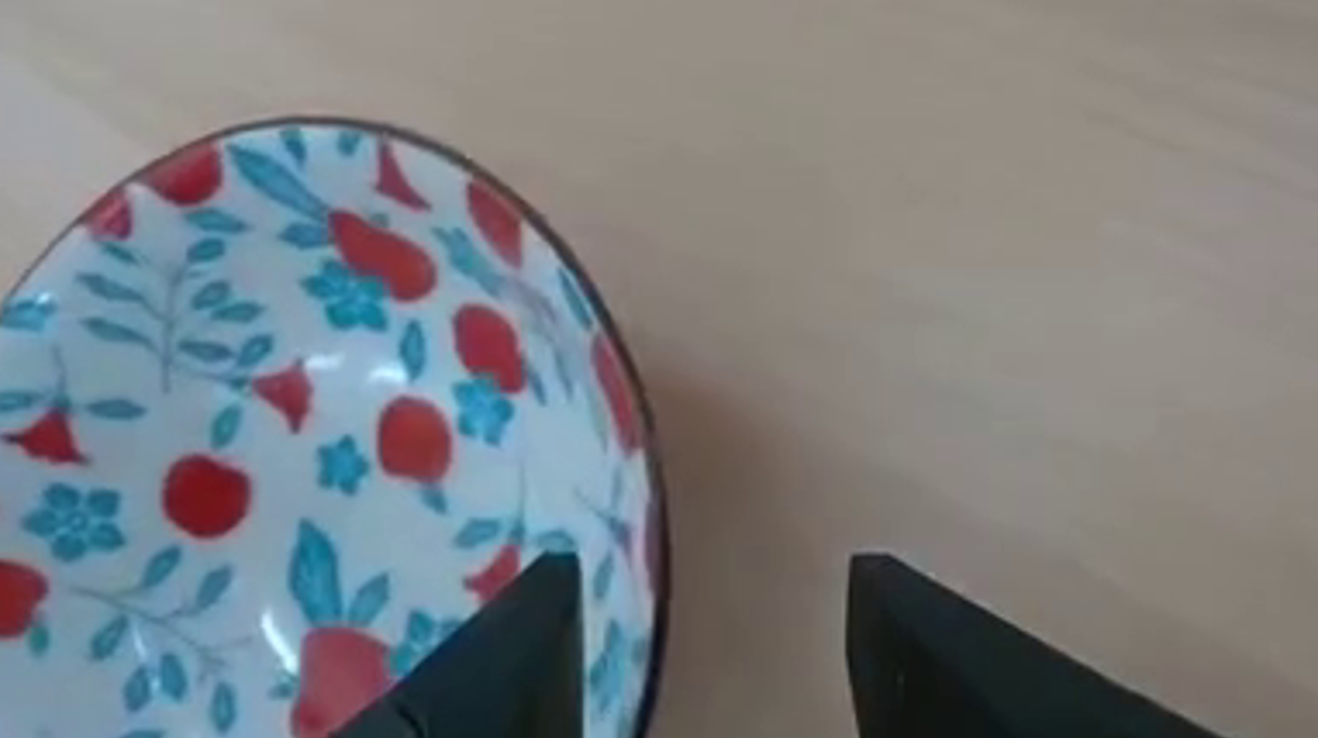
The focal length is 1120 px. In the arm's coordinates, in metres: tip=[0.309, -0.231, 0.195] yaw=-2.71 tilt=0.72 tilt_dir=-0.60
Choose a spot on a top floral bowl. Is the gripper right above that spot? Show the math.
Top floral bowl: pixel (301, 415)
Where the gripper would land: (845, 618)
Offset right in the picture ≈ -0.071 m
Offset up in the picture ≈ 0.029 m
Picture right, in the arm's axes = (cos(yaw), sin(yaw)) = (cos(-2.71), sin(-2.71)) = (-0.908, -0.418)
Picture up, in the arm's axes = (-sin(yaw), cos(yaw)) = (0.418, -0.908)
Move = offset right × picture right + offset up × picture up = -0.071 × (-0.908, -0.418) + 0.029 × (0.418, -0.908) = (0.077, 0.003) m
New position = tip + move = (0.309, -0.231) + (0.077, 0.003) = (0.386, -0.228) m
Length of the move = √(0.077² + 0.003²) = 0.077 m
Lined up (within 0.02 m)? 0.077 ≥ 0.02, so no
